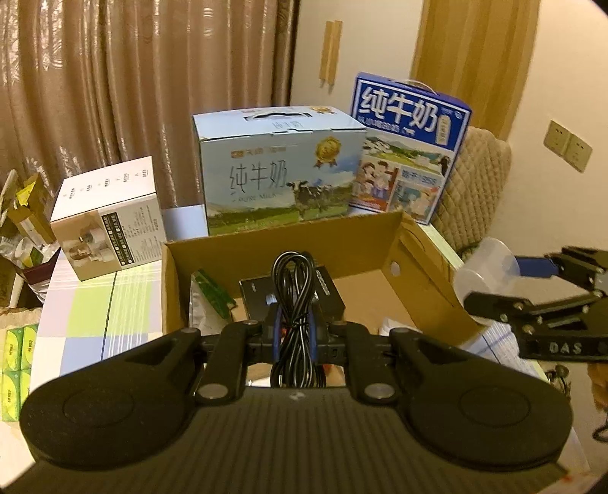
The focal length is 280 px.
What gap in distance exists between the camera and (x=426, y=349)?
0.270ft

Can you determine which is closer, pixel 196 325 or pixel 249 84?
pixel 196 325

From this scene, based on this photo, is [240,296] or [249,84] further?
[249,84]

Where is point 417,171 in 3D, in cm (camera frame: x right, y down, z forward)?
(24.1, -14.0, 52.4)

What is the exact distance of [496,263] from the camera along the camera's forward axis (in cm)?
18.9

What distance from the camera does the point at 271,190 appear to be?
45.4 centimetres

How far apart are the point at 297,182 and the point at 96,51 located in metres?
1.099

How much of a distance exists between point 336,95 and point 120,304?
0.826 meters

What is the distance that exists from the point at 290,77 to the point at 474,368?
1361 millimetres

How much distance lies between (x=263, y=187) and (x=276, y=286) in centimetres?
30.2

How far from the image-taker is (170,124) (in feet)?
3.809

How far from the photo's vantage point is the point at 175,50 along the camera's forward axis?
947 mm

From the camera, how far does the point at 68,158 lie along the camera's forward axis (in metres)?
1.019

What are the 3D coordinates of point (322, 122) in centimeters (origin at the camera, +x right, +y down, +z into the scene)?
(4.1, -19.2, 43.3)

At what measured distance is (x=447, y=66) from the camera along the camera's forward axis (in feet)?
1.652

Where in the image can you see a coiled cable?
[295,289]

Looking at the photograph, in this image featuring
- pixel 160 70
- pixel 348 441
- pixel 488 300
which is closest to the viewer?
pixel 348 441

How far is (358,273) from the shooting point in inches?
18.49
